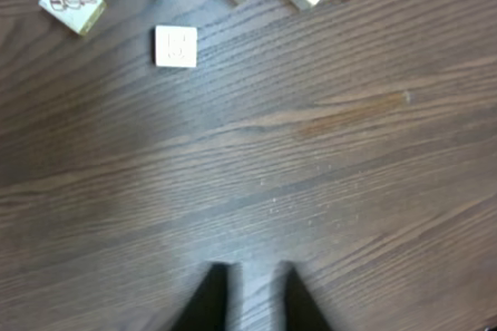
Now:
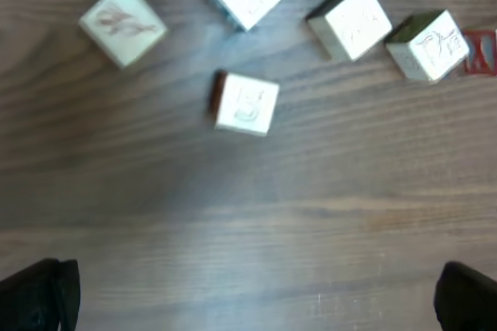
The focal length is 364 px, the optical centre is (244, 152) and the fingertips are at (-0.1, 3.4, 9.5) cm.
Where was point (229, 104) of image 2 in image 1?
[162, 49]
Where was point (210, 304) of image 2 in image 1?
[187, 220]
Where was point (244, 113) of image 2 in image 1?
[175, 53]
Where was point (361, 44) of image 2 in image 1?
out of view
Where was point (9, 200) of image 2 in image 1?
[10, 160]
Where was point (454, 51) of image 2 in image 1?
out of view
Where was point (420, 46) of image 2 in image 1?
out of view
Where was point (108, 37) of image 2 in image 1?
[60, 13]
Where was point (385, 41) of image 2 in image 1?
out of view
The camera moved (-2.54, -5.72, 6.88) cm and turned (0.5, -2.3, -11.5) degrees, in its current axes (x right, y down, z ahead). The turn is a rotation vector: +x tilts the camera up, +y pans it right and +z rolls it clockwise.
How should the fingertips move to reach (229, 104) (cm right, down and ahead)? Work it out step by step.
Match in image 1: (162, 49)
Lens distortion: small
Without the rotation = (162, 49) rotated by (-0.5, 2.3, 11.5) degrees = (199, 40)
Parallax in y = 40 - 104 = -64 px
Pixels from centre = 40 - 152 = -112 px
Depth = (focal length * move down - pixels from centre * move ahead) / parallax = (364 * (-5.72) - (-112) * 6.88) / (-64) = (-2082.08 - (-770.56)) / (-64) = -1311.52 / (-64) = 20.5 cm
Right of the camera = (x - centre x) * depth / focal length = (229 - 244) * 20.5 / 364 = -0.8 cm
Down from the camera = (y - centre y) * depth / focal length = (104 - 152) * 20.5 / 364 = -2.7 cm
Offset = (right, down, depth) - fingertips = (-0.8, -2.7, 20.5) - (-0.1, 3.4, 9.5) = (-0.7, -6.1, 11.0) cm
If I closed now, would that point be between the fingertips? no
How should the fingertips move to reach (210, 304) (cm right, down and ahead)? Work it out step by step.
Match in image 1: (187, 220)
Lens distortion: small
Without the rotation = (187, 220) rotated by (-0.5, 2.3, 11.5) degrees = (189, 212)
Parallax in y = 212 - 304 = -92 px
Pixels from centre = 212 - 152 = 60 px
Depth = (focal length * move down - pixels from centre * move ahead) / parallax = (364 * (-5.72) - 60 * 6.88) / (-92) = (-2082.08 - 412.8) / (-92) = -2494.88 / (-92) = 27.1 cm
Right of the camera = (x - centre x) * depth / focal length = (210 - 244) * 27.1 / 364 = -2.5 cm
Down from the camera = (y - centre y) * depth / focal length = (304 - 152) * 27.1 / 364 = 11.3 cm
Offset = (right, down, depth) - fingertips = (-2.5, 11.3, 27.1) - (-0.1, 3.4, 9.5) = (-2.4, 7.9, 17.6) cm
If I closed now, would that point be between the fingertips? no
